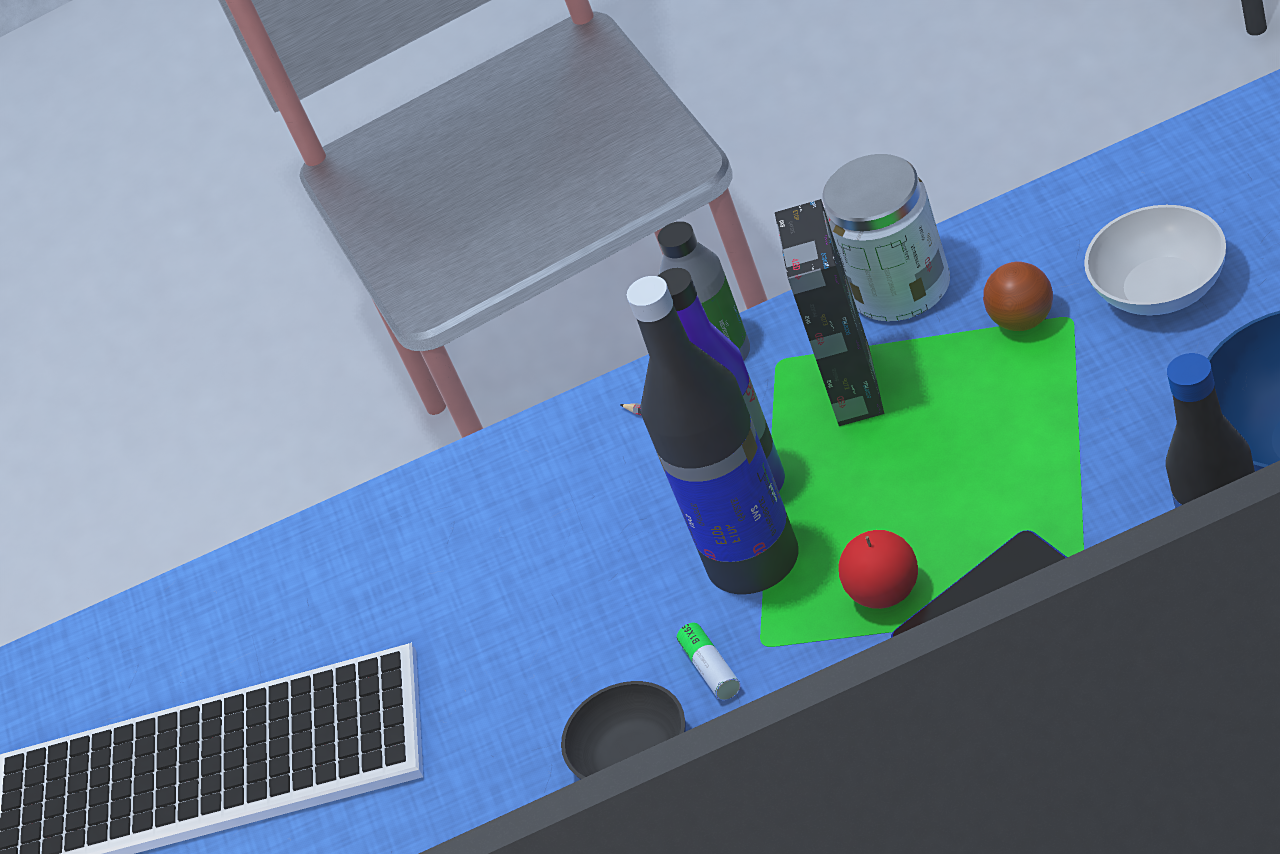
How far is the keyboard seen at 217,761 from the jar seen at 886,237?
That's roughly 0.68 m.

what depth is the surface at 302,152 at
Somewhere near 3.55 m.

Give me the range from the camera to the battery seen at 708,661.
Looks like 2.19 m.

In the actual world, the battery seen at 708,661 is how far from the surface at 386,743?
I'd say 0.26 m.

